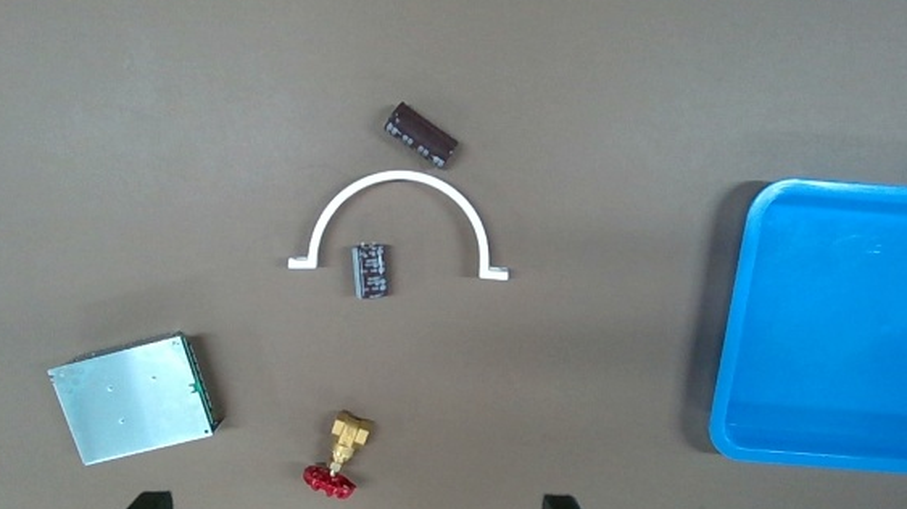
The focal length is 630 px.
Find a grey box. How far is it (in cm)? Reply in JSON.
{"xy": [131, 398], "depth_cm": 57.2}
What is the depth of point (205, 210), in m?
0.577
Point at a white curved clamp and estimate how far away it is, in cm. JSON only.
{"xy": [303, 261], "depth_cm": 56.0}
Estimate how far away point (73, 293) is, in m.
0.592
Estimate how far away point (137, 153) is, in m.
0.568
